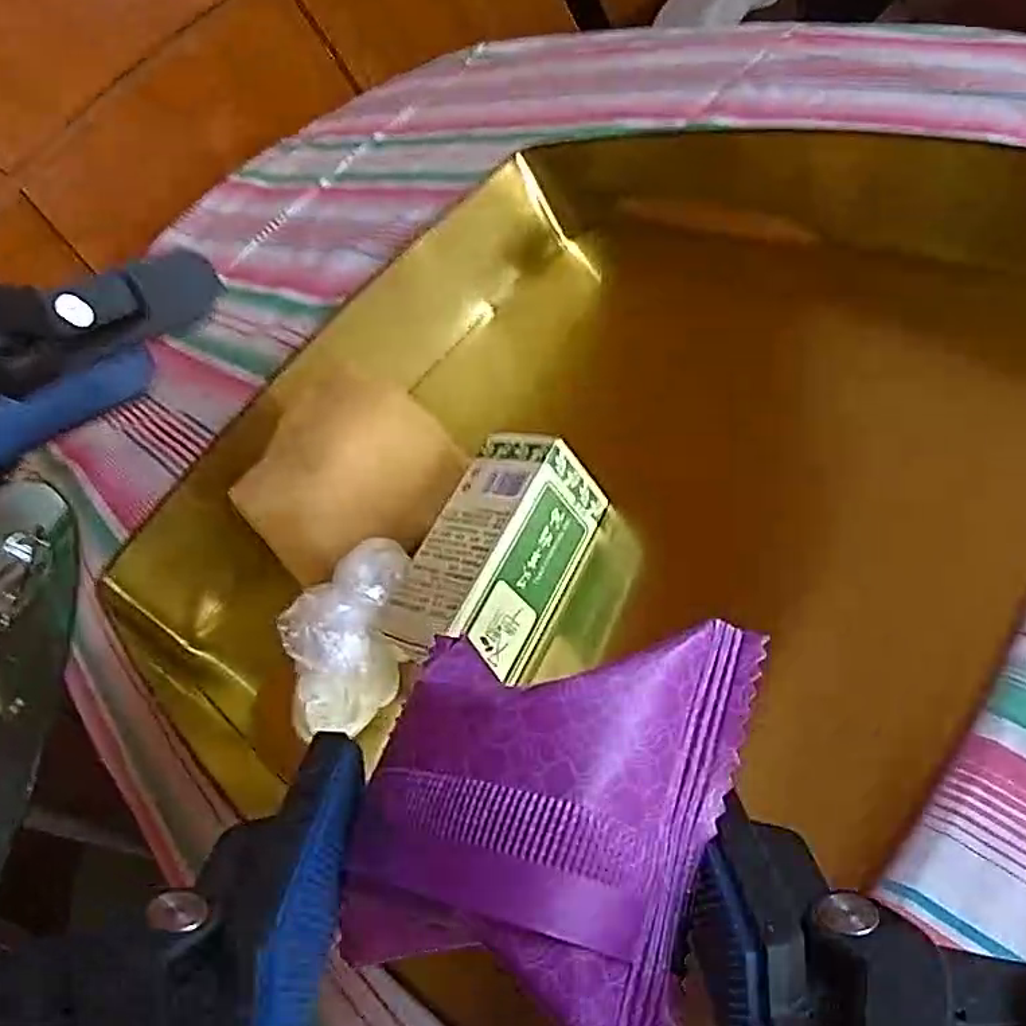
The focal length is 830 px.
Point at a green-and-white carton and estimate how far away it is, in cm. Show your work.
Pixel: (529, 553)
Opposite edges: (433, 523), (569, 598)
Span in the image = √((569 - 433)² + (598 - 523)²) = 155 px
Actual span ≈ 4.5 cm
Distance from the camera = focal length · actual span / span in the image = 830 · 4.5 / 155 = 24.1 cm
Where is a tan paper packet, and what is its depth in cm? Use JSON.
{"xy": [340, 471], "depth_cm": 25.8}
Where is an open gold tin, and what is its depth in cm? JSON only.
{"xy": [849, 160], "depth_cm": 25.3}
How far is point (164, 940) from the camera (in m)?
0.070
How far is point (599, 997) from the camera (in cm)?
8.5
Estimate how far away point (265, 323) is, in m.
0.489
